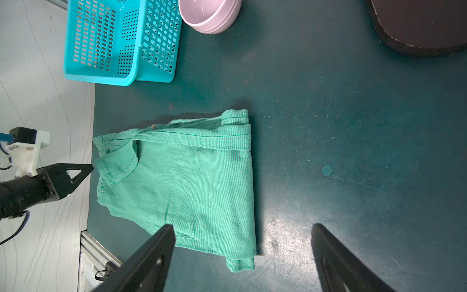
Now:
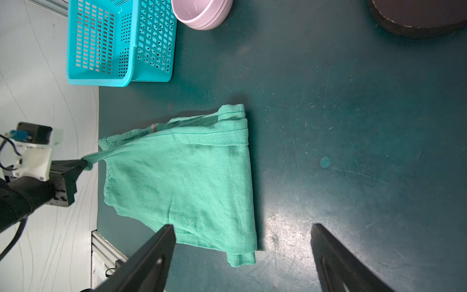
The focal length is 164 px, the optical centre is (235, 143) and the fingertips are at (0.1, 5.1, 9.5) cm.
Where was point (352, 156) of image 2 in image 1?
[353, 166]
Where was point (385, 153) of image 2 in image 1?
[385, 164]
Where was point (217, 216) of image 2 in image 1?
[216, 220]
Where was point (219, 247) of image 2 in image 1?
[218, 251]
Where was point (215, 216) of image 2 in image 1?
[215, 220]
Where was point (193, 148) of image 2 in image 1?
[195, 150]
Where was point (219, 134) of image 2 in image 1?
[222, 139]
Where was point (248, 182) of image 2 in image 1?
[250, 187]
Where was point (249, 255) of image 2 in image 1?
[249, 260]
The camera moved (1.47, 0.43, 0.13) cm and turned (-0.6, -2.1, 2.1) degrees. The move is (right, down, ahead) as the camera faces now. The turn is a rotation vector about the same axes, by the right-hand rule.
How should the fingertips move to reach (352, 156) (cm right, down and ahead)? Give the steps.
Same point in image 1: (353, 166)
Lens distortion: small
Without the rotation = (353, 166) rotated by (0.6, 2.1, -2.1) degrees = (363, 160)
Disparity in x = 363 - 352 = 11 px
Pixels from centre = 363 - 235 = 128 px
Depth = (focal length * move right - pixels from centre * move ahead) / disparity = (164 * 1.47 - 128 * 0.13) / 11 = (241.08 - 16.64) / 11 = 224.44 / 11 = 20.4 cm
Right of the camera = (x - centre x) * depth / focal length = (352 - 235) * 20.4 / 164 = 14.6 cm
Down from the camera = (y - centre y) * depth / focal length = (156 - 143) * 20.4 / 164 = 1.6 cm
From the fingertips = (right, down, depth) - fingertips = (14.6, 1.6, 20.4) - (0.1, 5.1, 9.5) = (14.5, -3.5, 10.9) cm
Between the fingers? no
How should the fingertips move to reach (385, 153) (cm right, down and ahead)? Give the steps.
Same point in image 1: (385, 164)
Lens distortion: small
Without the rotation = (385, 164) rotated by (0.6, 2.1, -2.1) degrees = (397, 157)
Disparity in x = 397 - 385 = 12 px
Pixels from centre = 397 - 235 = 162 px
Depth = (focal length * move right - pixels from centre * move ahead) / disparity = (164 * 1.47 - 162 * 0.13) / 12 = (241.08 - 21.06) / 12 = 220.02 / 12 = 18.3 cm
Right of the camera = (x - centre x) * depth / focal length = (385 - 235) * 18.3 / 164 = 16.7 cm
Down from the camera = (y - centre y) * depth / focal length = (153 - 143) * 18.3 / 164 = 1.1 cm
From the fingertips = (right, down, depth) - fingertips = (16.7, 1.1, 18.3) - (0.1, 5.1, 9.5) = (16.6, -4.0, 8.8) cm
Between the fingers? no
